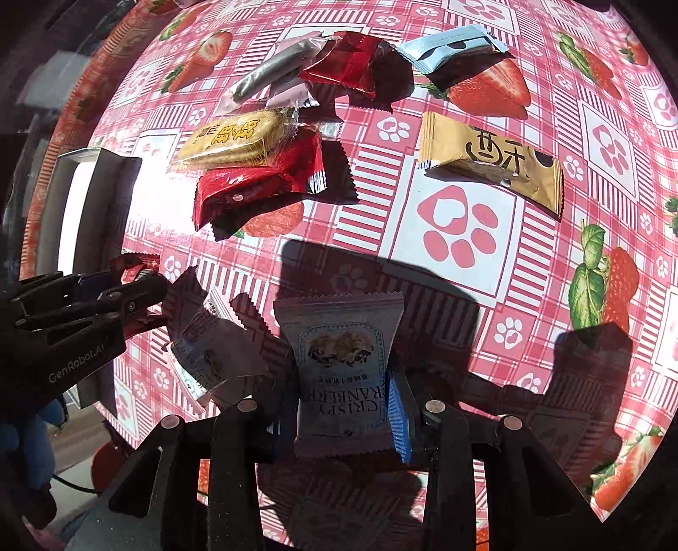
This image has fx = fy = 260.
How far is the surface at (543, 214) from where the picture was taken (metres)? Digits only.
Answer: 0.116
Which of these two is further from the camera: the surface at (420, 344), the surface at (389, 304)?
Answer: surface at (420, 344)
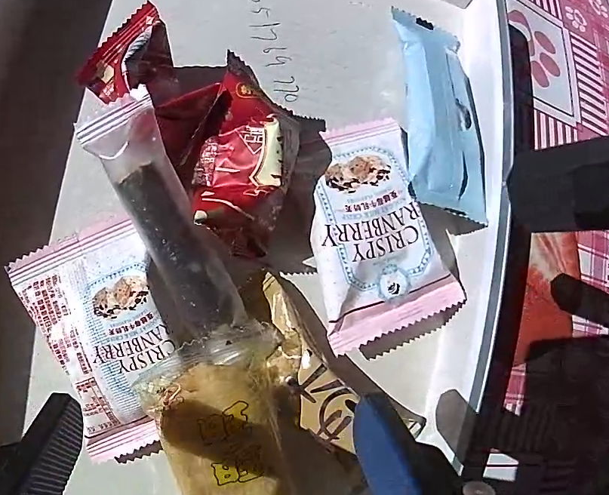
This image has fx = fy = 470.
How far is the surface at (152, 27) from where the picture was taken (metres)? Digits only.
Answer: 0.140
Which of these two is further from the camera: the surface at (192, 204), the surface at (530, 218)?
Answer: surface at (192, 204)
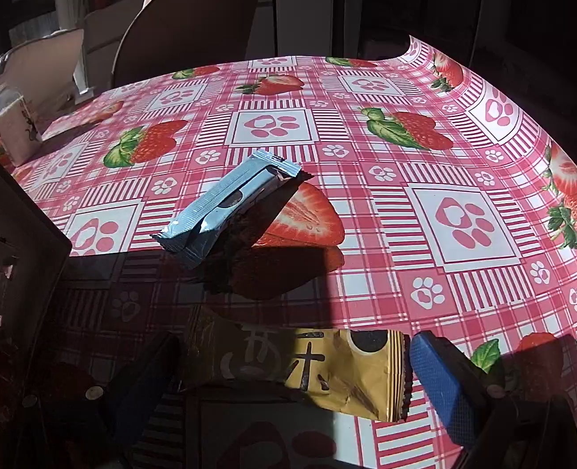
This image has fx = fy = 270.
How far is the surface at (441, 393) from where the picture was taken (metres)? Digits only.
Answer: 0.070
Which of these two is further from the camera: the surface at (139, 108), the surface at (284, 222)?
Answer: surface at (139, 108)
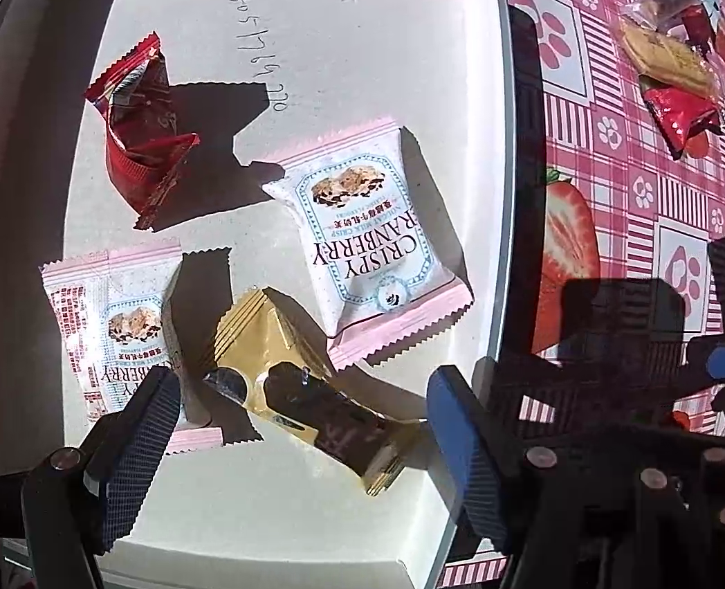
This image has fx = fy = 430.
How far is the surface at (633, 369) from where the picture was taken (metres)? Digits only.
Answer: 0.208
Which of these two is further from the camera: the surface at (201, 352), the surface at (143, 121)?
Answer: surface at (201, 352)
